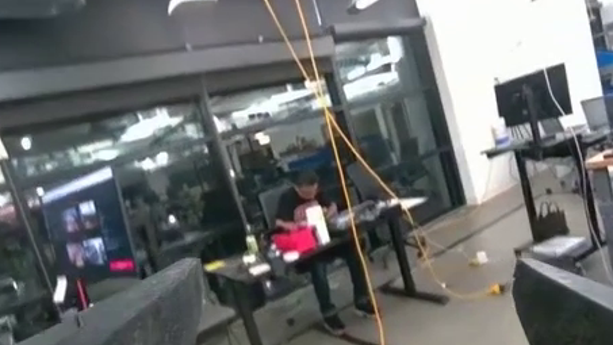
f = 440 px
For the spot at <443, 217> versus the spot at <432, 296>, the deeper object is the spot at <443, 217>.
The 3D distance between the spot at <477, 338> and the spot at <222, 95> comes to 2.93 m.
The spot at <222, 95> sits deeper in the scene than the spot at <477, 338>, by 1.53 m.
Of the spot at <179, 324> and the spot at <246, 56>, the more remote from the camera is the spot at <246, 56>.
The spot at <133, 8> has a depth from the camera of 3.55 m.
In the real scene, the spot at <432, 296> and the spot at <133, 8> are separated by 3.23 m, point to point.
The spot at <443, 217> lies at a distance from the spot at <179, 324> of about 5.64 m.
